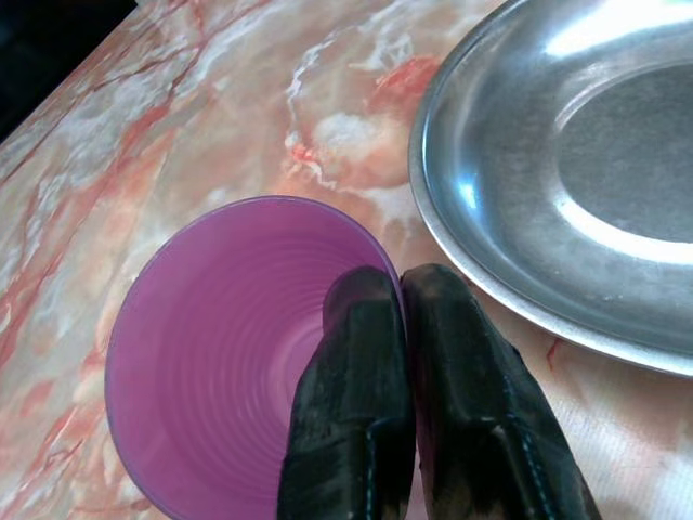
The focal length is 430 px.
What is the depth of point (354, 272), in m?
0.094
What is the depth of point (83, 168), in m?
0.428
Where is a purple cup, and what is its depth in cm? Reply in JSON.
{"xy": [233, 347], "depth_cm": 15.0}
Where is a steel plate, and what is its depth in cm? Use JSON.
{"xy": [563, 161], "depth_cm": 18.2}
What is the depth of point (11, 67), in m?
0.948
